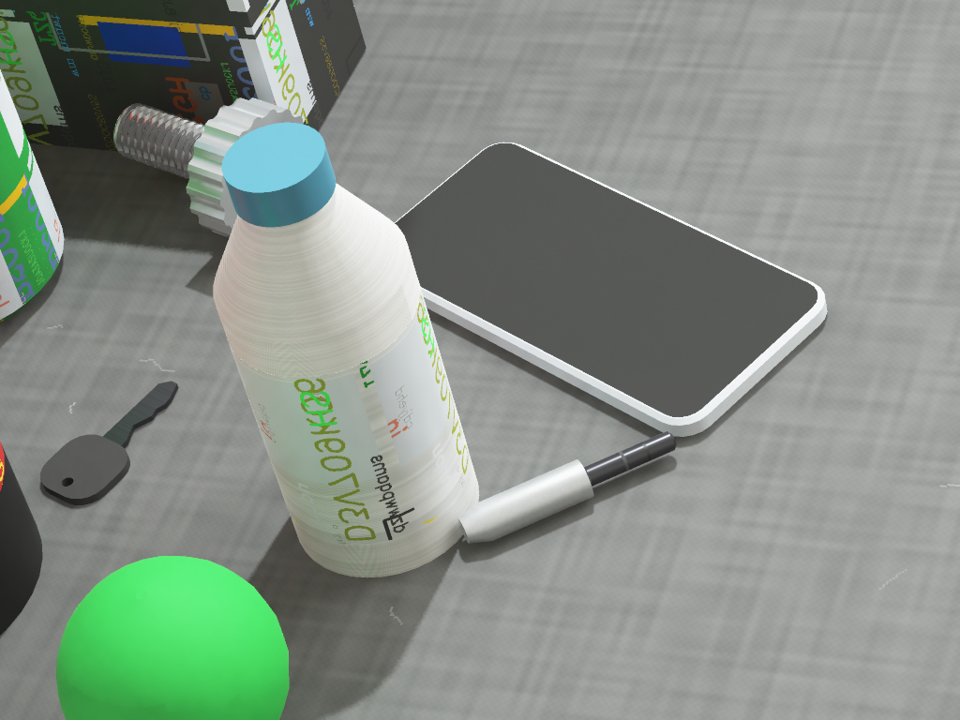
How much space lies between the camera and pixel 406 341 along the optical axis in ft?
3.043

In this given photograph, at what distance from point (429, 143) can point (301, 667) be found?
0.239 meters

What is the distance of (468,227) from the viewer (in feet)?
3.523

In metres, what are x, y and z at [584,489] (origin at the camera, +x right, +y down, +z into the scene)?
(0.032, 0.039, 0.974)

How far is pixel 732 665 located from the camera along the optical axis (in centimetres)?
92.3

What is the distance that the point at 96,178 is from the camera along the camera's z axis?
3.766 ft

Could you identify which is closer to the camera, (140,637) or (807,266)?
(140,637)

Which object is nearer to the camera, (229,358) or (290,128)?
(290,128)

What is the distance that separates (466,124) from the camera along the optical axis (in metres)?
1.127

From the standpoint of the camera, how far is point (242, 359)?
92.9 centimetres

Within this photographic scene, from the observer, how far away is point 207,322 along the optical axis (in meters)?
1.078

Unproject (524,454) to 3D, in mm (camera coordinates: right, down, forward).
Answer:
(14, 29, 1002)

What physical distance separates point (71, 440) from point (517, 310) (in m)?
0.151

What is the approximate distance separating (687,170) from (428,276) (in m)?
0.098

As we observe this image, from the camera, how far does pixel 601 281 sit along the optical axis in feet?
3.413

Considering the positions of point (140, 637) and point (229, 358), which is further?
point (229, 358)

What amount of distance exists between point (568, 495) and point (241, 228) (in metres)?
0.138
